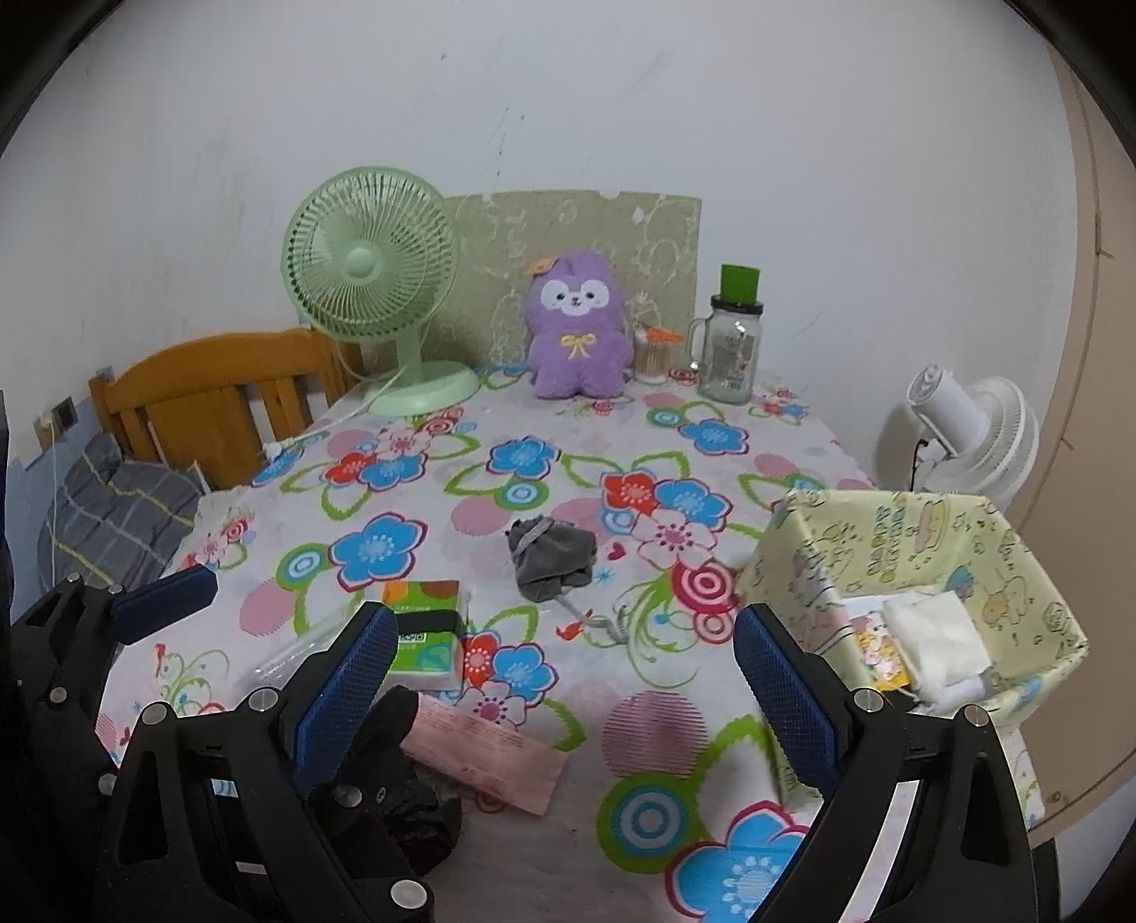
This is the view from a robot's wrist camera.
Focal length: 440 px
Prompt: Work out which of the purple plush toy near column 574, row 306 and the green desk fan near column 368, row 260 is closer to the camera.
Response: the green desk fan

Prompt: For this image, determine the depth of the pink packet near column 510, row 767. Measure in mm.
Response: 185 mm

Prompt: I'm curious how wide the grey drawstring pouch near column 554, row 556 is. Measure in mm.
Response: 57 mm

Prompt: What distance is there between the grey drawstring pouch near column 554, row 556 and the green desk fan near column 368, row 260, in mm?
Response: 367 mm

